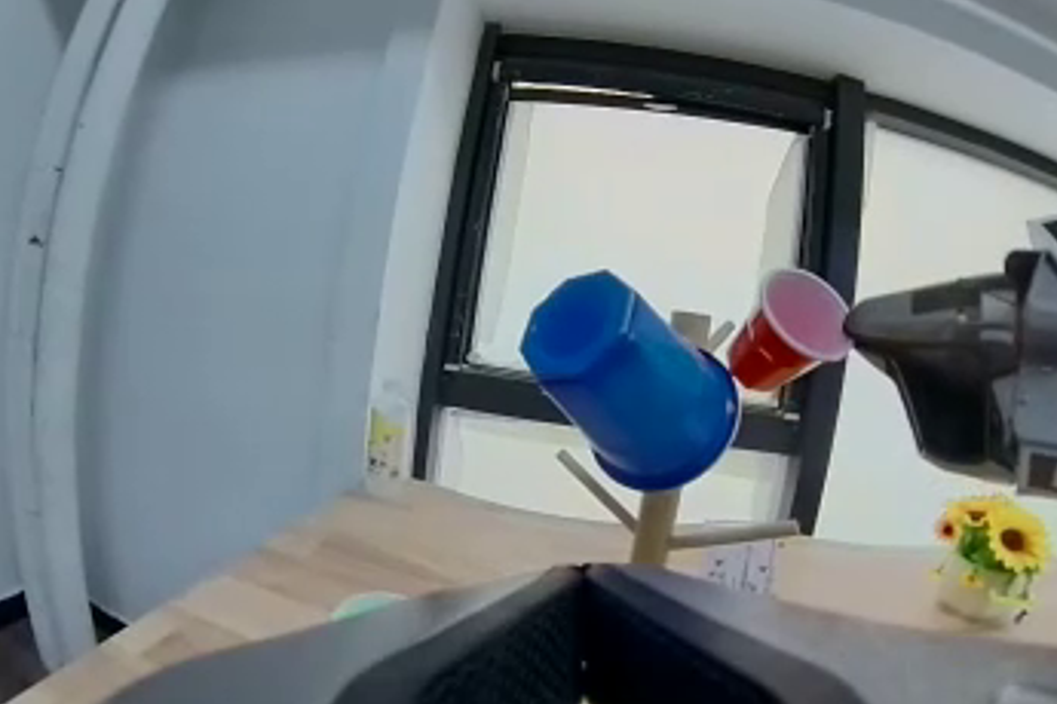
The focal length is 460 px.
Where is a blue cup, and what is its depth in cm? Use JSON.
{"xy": [647, 396], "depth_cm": 15.5}
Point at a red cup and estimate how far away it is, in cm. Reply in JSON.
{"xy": [795, 325], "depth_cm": 27.9}
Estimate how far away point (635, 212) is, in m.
1.094
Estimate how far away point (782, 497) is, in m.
1.012
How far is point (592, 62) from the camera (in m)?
1.042
